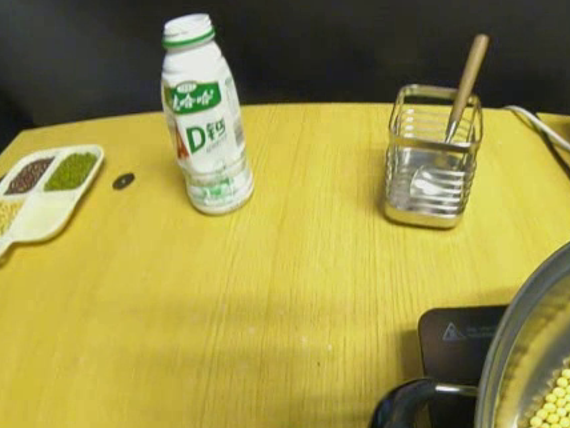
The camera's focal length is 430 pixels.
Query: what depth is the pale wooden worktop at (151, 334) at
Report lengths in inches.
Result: 12.5 inches
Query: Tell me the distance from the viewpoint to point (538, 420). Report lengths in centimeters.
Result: 15.6 centimeters
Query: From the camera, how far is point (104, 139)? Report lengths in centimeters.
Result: 55.8 centimeters
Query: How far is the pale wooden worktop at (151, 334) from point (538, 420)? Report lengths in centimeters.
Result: 27.9 centimeters
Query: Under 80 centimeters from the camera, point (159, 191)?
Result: yes
